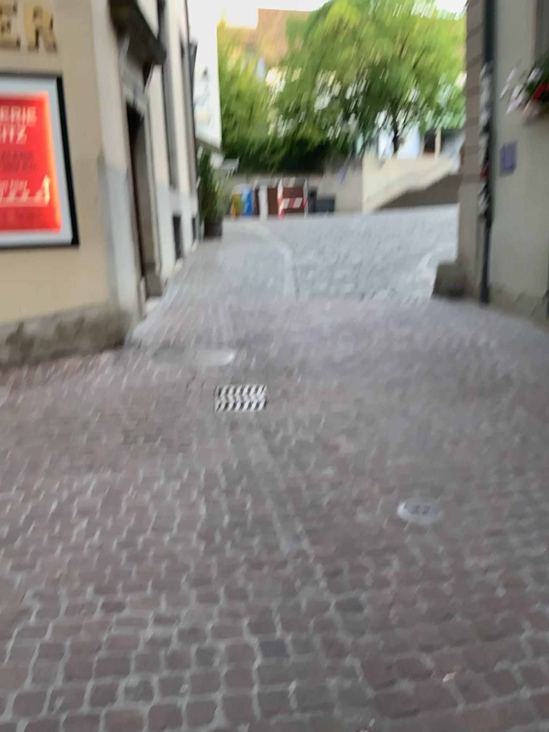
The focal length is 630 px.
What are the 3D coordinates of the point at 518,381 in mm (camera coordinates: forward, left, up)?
(4583, -1778, -112)

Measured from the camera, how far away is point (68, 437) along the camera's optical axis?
382 cm

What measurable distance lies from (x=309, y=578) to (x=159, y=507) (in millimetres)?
868

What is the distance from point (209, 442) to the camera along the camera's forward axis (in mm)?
3723

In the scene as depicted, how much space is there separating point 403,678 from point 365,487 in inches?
49.5

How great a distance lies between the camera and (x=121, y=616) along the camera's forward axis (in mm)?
2172

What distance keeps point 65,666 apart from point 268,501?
1251mm

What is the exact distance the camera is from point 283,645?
6.72 ft

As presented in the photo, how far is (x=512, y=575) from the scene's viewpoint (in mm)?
2379

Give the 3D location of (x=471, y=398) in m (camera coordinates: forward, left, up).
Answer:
(4.27, -1.34, -0.22)

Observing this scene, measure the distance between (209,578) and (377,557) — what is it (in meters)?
0.67

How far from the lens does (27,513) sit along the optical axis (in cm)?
286

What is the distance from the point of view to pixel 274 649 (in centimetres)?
204

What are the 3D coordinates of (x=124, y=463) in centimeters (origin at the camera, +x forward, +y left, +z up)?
(343, 81, -53)

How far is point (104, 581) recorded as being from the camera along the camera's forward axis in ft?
7.76

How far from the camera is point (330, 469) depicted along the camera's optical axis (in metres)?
3.33

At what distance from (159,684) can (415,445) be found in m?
2.10

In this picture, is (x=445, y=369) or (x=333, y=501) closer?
(x=333, y=501)

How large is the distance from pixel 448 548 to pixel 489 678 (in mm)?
690
